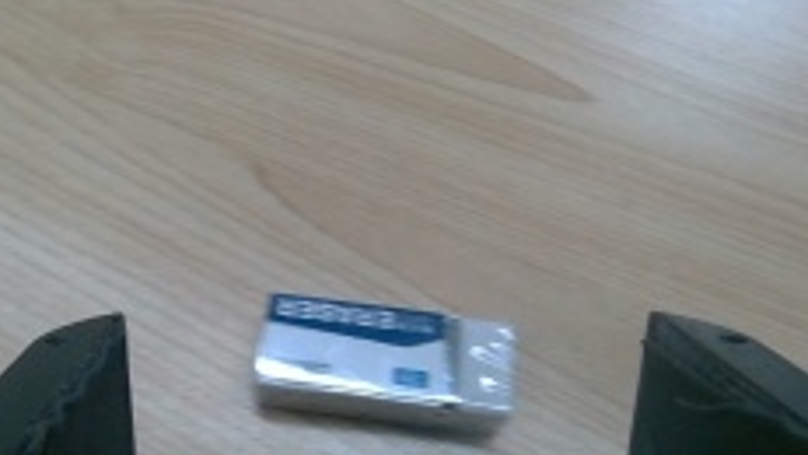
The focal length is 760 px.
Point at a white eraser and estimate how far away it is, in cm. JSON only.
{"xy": [372, 362], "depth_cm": 13.0}
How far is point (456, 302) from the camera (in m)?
0.146
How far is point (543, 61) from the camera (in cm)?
17.3
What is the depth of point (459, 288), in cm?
14.7
